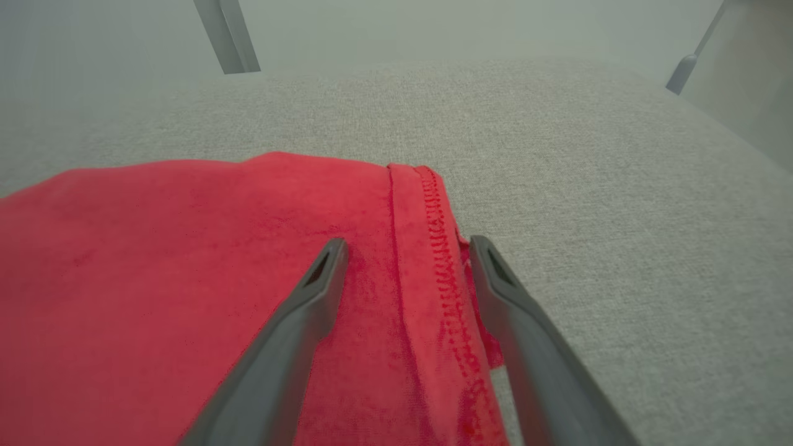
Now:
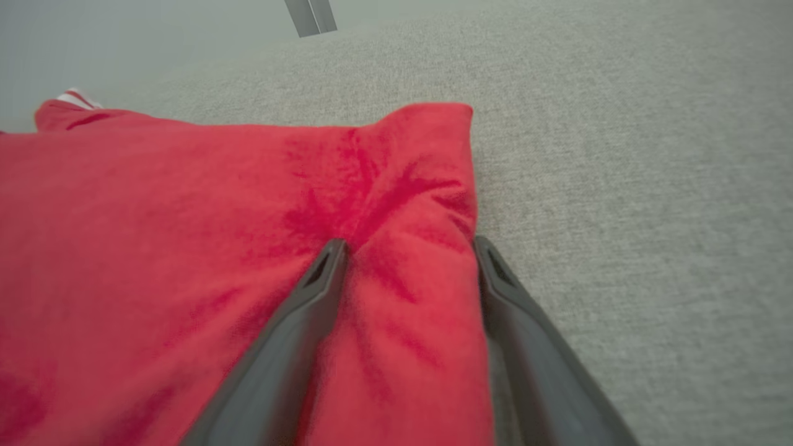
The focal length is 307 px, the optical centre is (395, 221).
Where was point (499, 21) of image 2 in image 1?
[357, 87]
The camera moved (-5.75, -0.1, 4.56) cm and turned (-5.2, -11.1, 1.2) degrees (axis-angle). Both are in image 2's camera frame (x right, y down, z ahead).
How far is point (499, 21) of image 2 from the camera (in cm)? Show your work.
In image 1: (357, 87)
Lens distortion: small
Without the rotation = (357, 87) rotated by (5.2, 11.1, -1.2) degrees = (413, 54)
Parallax in x = 413 - 499 = -86 px
Pixels from centre = 413 - 395 = 18 px
Depth = (focal length × move right - pixels from centre × move ahead) / parallax = (307 × (-5.75) - 18 × 4.56) / (-86) = (-1765.25 - 82.08) / (-86) = -1847.33 / (-86) = 21.5 cm
